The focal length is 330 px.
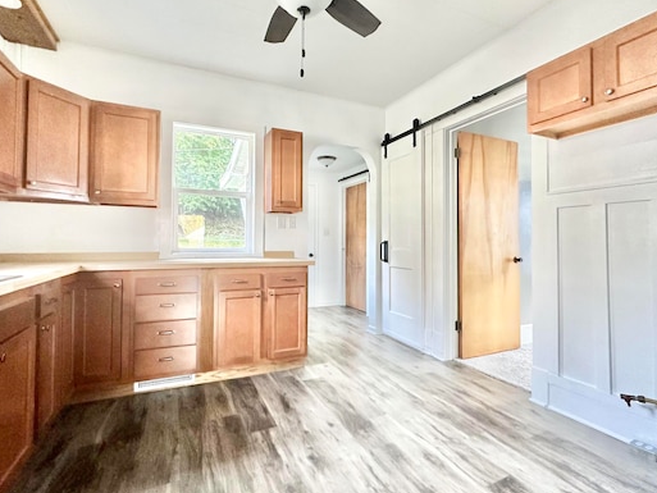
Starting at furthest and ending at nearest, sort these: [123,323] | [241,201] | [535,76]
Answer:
[241,201] > [123,323] > [535,76]

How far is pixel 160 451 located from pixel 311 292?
4.03 m

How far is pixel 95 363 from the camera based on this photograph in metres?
2.38

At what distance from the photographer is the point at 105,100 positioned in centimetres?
282

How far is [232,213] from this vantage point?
134 inches

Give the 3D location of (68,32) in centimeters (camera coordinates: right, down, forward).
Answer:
(-210, -173, 256)

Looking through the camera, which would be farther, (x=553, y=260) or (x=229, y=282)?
(x=229, y=282)

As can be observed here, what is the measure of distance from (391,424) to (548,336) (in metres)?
1.27

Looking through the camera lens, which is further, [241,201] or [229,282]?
[241,201]

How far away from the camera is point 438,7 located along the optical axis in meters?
2.24

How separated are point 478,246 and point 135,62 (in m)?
3.72

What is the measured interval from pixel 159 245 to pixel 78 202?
2.28 feet

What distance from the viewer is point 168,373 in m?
2.59

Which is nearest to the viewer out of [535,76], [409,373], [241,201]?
[535,76]

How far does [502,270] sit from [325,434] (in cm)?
254

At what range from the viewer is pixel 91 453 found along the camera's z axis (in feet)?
5.78

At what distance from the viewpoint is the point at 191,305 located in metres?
2.65

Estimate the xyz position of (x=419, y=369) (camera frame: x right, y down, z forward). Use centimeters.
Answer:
(82, 110, 297)

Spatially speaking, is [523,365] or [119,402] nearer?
[119,402]

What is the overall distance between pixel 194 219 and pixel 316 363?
1.84 m

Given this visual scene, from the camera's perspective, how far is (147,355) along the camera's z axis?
8.30ft

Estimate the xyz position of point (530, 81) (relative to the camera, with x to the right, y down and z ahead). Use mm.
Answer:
(1332, -1088, 2102)

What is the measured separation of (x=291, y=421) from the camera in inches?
82.9
